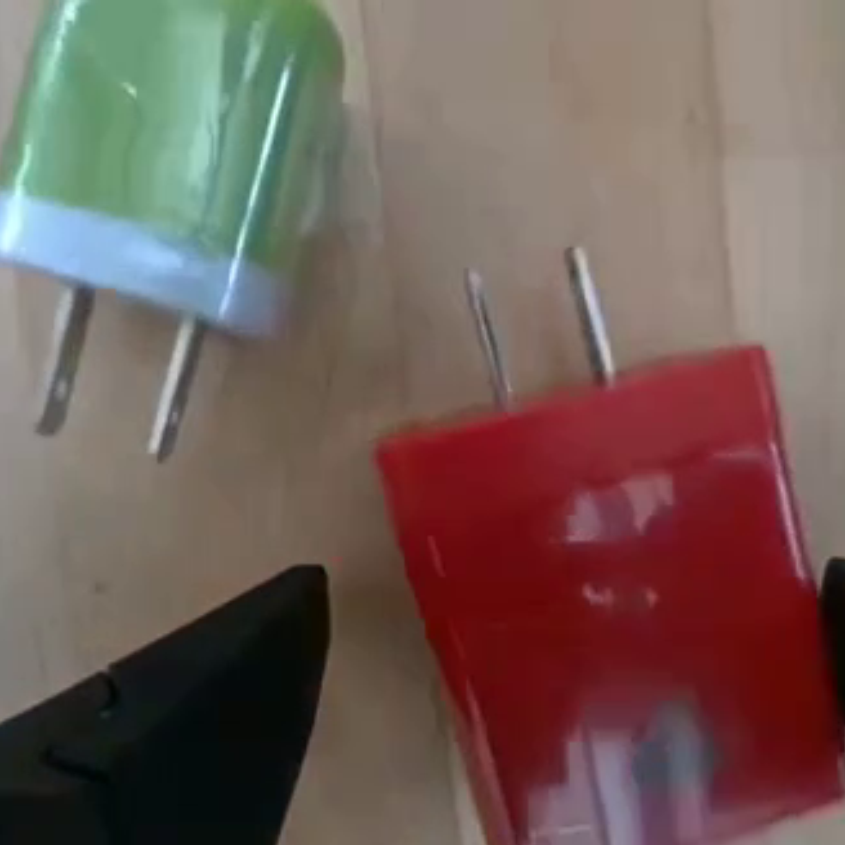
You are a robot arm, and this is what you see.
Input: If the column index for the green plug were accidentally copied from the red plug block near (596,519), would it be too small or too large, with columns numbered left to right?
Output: too large
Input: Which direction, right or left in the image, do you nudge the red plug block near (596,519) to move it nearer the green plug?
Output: left
